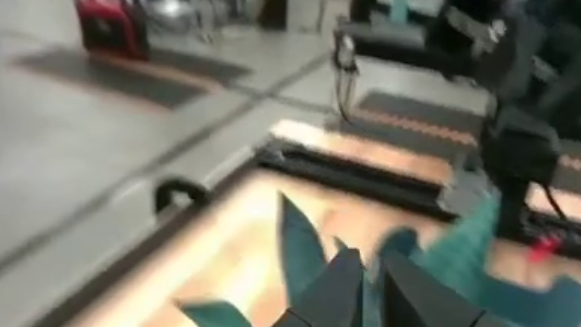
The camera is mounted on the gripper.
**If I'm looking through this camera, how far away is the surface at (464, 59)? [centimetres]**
38.6 centimetres

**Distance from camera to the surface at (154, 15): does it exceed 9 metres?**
No

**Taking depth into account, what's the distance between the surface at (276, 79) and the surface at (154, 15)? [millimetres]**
1341 millimetres

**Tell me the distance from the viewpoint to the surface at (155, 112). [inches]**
112.2 inches

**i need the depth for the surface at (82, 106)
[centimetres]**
287.5 centimetres

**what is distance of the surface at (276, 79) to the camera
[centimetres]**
338.7 centimetres

